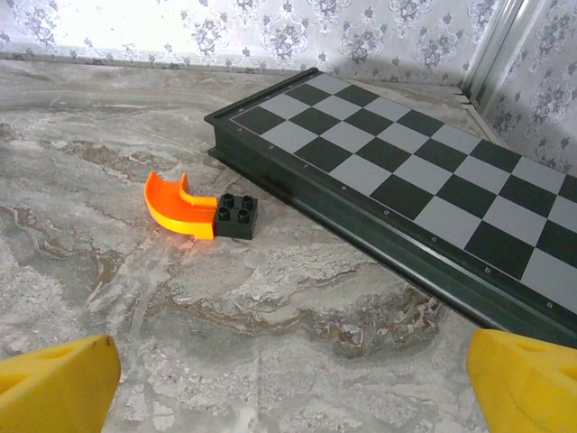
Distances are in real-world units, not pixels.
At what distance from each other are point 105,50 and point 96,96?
0.434 feet

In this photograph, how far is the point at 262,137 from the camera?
1.074 feet

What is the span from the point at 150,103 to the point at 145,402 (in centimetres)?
35.2

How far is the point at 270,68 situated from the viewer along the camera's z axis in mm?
547

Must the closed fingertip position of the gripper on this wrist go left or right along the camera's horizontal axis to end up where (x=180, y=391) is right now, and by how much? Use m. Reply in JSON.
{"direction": "left", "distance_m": 0.066}

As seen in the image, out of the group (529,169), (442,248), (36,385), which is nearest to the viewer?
(36,385)

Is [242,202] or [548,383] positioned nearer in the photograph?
[548,383]

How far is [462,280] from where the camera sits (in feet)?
0.80

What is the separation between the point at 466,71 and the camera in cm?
56.3

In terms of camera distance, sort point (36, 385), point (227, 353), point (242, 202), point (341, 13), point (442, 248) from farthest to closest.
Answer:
1. point (341, 13)
2. point (242, 202)
3. point (442, 248)
4. point (227, 353)
5. point (36, 385)

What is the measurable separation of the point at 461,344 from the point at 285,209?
0.17 meters

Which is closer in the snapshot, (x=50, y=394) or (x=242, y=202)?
(x=50, y=394)

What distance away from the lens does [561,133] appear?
42.6 cm

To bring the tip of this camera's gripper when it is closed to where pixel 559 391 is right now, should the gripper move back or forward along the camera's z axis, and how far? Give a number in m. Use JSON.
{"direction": "back", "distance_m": 0.029}

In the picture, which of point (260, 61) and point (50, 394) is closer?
point (50, 394)

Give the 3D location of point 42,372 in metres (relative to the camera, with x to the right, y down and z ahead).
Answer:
(-0.050, 0.032, 0.071)

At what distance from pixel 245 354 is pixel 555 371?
18.7 centimetres

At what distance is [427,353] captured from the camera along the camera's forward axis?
23.6 cm

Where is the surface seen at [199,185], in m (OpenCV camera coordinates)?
(-0.086, -0.030, 0.336)

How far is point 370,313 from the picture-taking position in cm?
25.4

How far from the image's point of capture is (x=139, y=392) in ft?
0.68

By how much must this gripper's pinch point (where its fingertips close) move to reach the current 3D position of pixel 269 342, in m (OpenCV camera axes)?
(-0.015, 0.048, 0.140)

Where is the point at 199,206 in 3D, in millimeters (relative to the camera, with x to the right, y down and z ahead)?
(-76, -9, 298)

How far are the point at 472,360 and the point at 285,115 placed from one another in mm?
305

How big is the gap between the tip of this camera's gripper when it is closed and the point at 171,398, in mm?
150

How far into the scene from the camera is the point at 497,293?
23.0cm

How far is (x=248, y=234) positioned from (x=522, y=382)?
23.0cm
